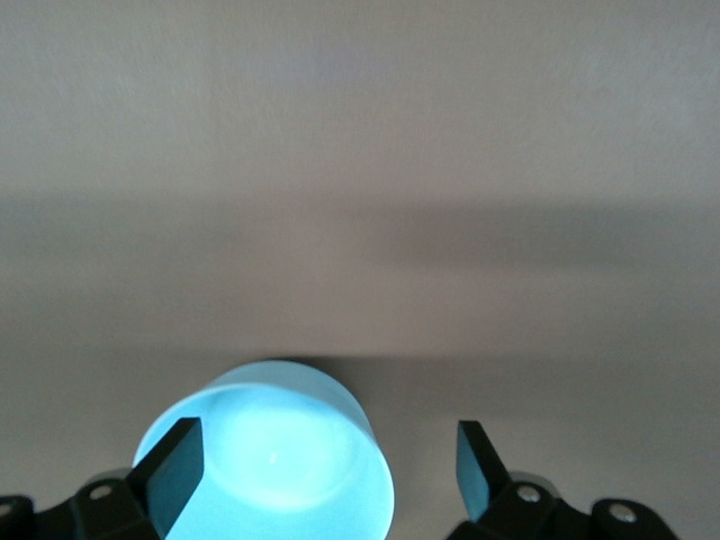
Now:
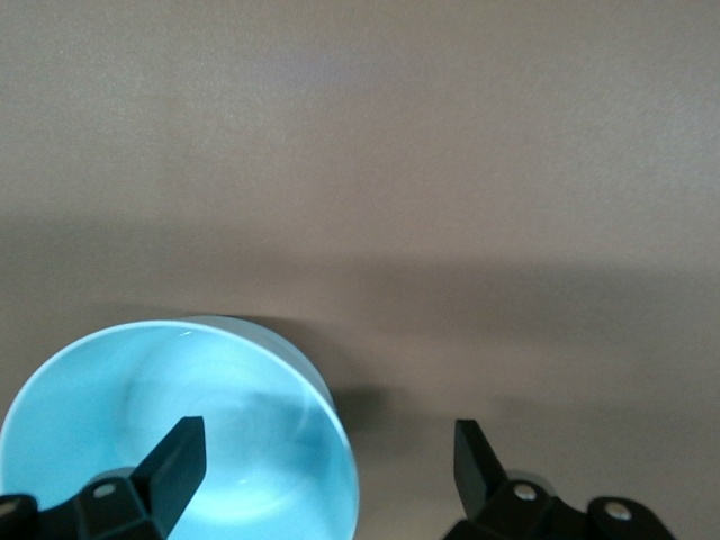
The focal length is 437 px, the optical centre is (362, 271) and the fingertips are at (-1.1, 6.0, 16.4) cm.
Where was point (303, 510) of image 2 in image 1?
[349, 500]
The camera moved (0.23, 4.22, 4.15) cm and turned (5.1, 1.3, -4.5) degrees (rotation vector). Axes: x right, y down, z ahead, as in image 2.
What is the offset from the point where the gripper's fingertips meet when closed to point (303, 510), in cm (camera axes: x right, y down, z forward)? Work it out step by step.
Match in image 1: (349, 500)
Lens distortion: small
Without the rotation = (349, 500) rotated by (-5.1, -1.3, 4.5) degrees = (318, 550)
Disparity in y = 550 − 510 = 40 px
Pixels from centre = 550 − 271 = 279 px
Depth = (focal length × move down − pixels from centre × move ahead) ÷ disparity = (437 × 4.22 − 279 × 4.15) ÷ 40 = (1844.14 − 1157.85) ÷ 40 = 686.29 ÷ 40 = 17.2 cm
Right of the camera = (x − centre x) × depth ÷ focal length = (303 − 362) × 17.2 ÷ 437 = -2.3 cm
Down from the camera = (y − centre y) × depth ÷ focal length = (510 − 271) × 17.2 ÷ 437 = 9.4 cm
Offset = (right, down, depth) − fingertips = (-2.3, 9.4, 17.2) − (-1.1, 6.0, 16.4) = (-1.2, 3.4, 0.8) cm
Between the fingers? no
